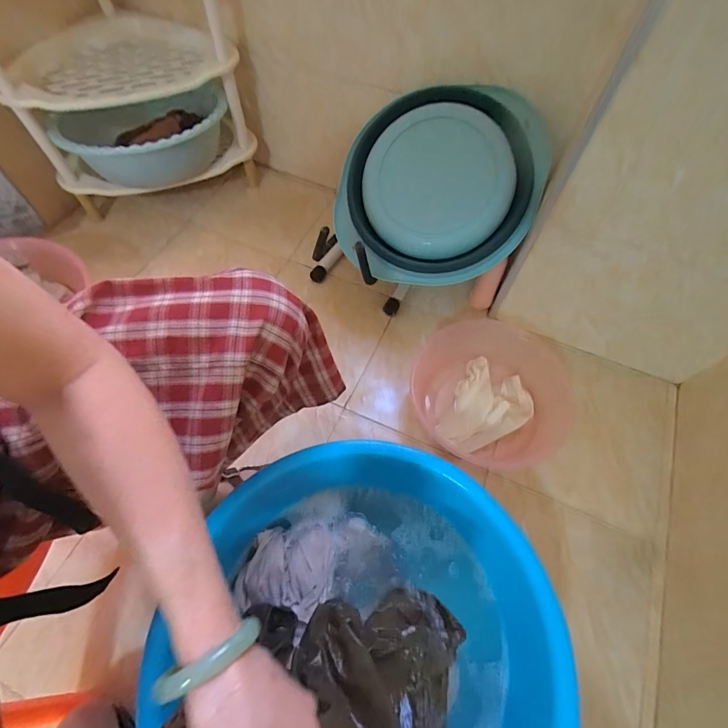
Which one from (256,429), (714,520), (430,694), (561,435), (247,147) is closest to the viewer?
(430,694)

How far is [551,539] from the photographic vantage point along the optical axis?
75.9 centimetres

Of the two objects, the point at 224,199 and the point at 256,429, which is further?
the point at 224,199

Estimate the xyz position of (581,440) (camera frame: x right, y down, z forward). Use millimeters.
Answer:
(424, 150, 769)

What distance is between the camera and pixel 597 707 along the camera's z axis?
1.877 ft

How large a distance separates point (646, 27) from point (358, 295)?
0.62 meters

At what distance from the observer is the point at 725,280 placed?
2.010 feet

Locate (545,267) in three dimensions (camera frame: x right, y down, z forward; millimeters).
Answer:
(344, -182, 747)

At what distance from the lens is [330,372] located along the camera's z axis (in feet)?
1.67

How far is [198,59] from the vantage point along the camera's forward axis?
32.68 inches

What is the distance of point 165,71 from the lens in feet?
2.65

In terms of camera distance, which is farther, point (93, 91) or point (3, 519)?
point (93, 91)

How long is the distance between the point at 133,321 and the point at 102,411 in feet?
0.44

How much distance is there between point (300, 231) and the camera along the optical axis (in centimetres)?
99.6

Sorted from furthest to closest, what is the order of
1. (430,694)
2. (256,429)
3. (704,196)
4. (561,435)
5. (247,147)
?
(247,147), (561,435), (704,196), (256,429), (430,694)

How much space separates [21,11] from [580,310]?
1.29 m

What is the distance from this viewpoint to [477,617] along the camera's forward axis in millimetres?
567

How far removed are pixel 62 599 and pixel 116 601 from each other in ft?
0.97

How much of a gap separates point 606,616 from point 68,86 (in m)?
1.39

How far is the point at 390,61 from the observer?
756mm

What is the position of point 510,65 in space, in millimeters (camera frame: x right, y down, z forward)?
(282, -576, 761)

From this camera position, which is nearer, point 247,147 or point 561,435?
point 561,435

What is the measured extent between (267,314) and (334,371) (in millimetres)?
153
